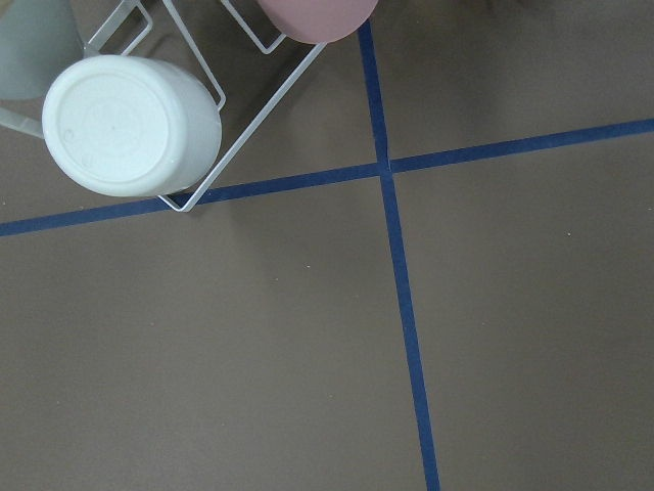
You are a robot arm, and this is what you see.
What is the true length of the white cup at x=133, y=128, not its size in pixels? 8.0 cm.
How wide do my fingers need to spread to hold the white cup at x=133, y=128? 5.6 cm.
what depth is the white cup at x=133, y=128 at 19.3 cm.
